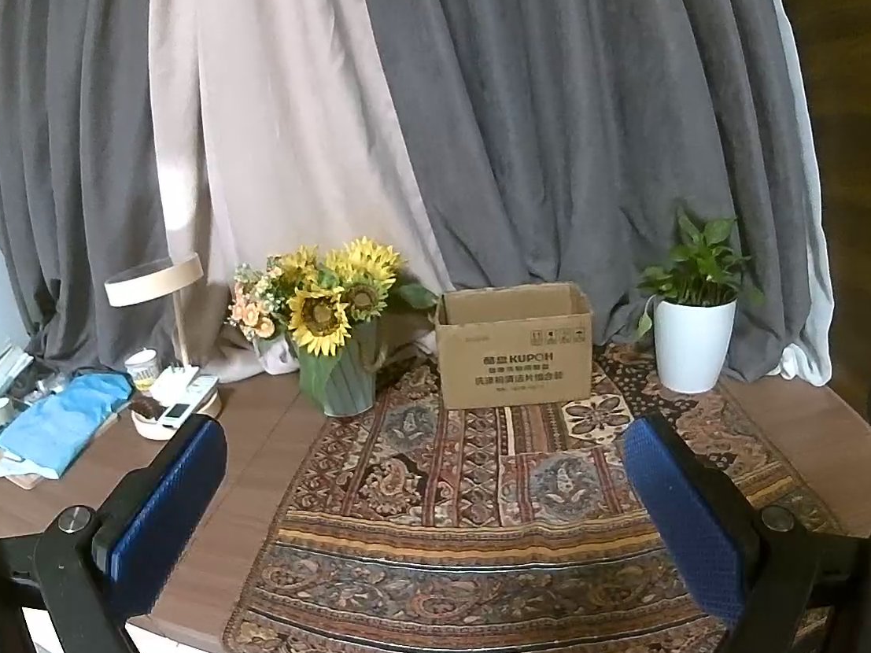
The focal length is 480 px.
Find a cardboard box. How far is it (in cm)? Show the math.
Pixel: (511, 347)
Opposite edges: (438, 350), (591, 340)
Size in pixels = √((591 - 438)² + (350 - 340)²) = 153 px
Physical size ≈ 22.4 cm
Distance = focal length · physical size / size in pixels = 480 · 22.4 / 153 = 70.3 cm
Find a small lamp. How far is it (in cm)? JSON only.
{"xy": [165, 275], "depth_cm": 65.9}
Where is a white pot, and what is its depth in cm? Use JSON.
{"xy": [690, 336], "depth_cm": 63.2}
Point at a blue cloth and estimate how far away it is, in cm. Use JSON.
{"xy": [52, 432], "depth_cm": 66.3}
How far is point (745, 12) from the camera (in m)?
0.509
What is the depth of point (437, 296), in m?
0.833
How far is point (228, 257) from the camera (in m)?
0.851
